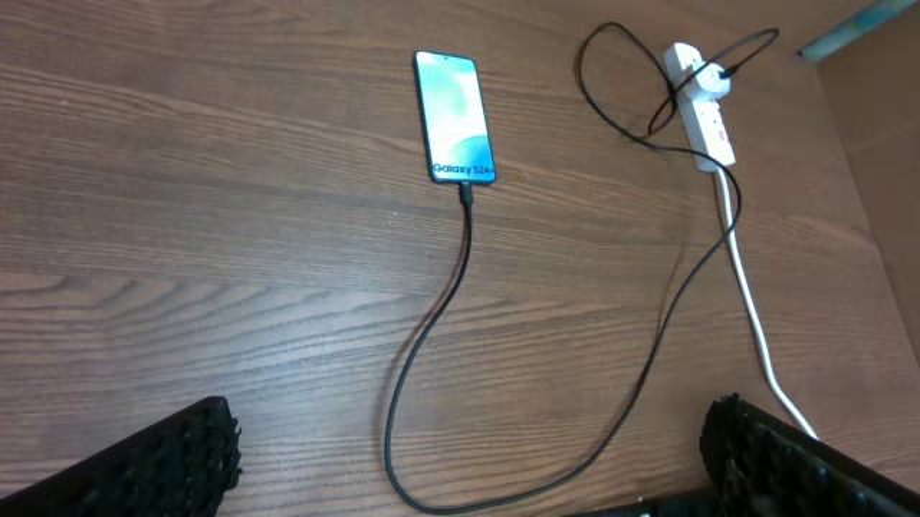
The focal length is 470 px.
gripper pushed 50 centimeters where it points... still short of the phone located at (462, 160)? no
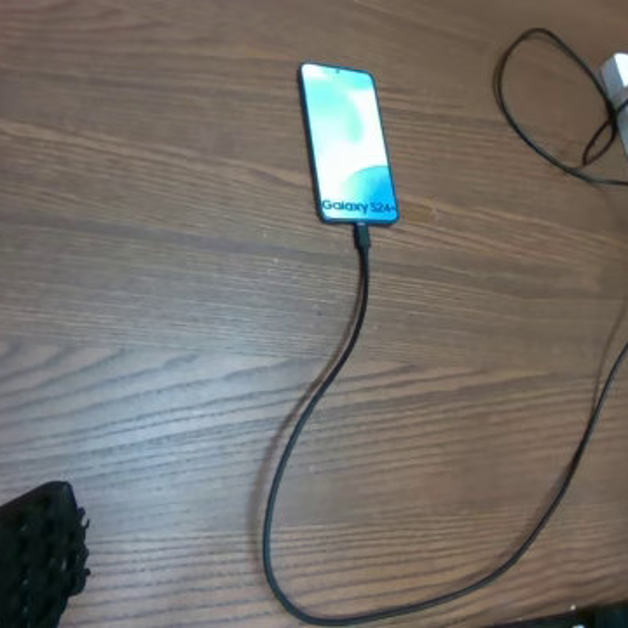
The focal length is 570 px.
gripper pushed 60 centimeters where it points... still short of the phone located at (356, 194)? no
